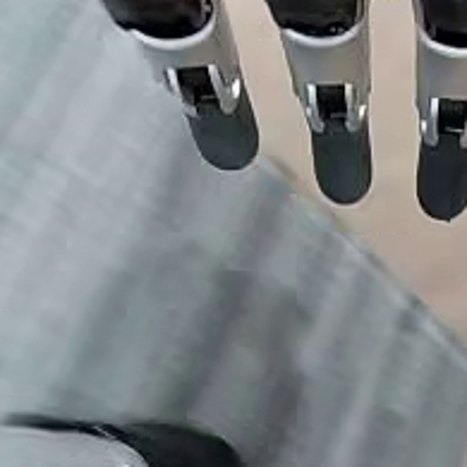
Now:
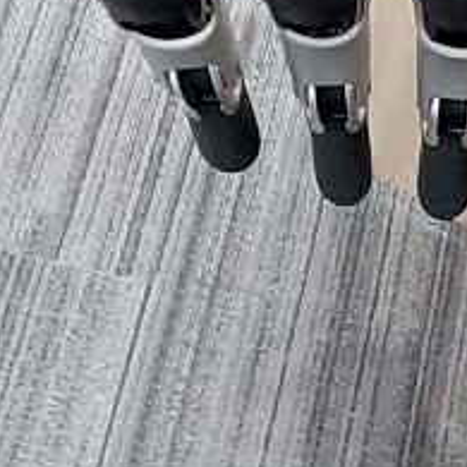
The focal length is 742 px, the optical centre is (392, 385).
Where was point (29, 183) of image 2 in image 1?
out of view
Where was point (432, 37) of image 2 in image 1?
on the gripper
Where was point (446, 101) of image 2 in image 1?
on the gripper
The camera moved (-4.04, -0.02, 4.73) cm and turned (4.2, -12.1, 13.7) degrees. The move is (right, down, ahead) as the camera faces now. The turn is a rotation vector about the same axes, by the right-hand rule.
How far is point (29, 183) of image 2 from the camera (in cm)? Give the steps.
Same point in image 1: out of view, so can't triangulate
Depth by eye: about 56.9 cm
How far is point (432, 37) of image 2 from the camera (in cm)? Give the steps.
Same point in image 1: it moves with the camera, so can't triangulate
Depth by eye: about 13.0 cm
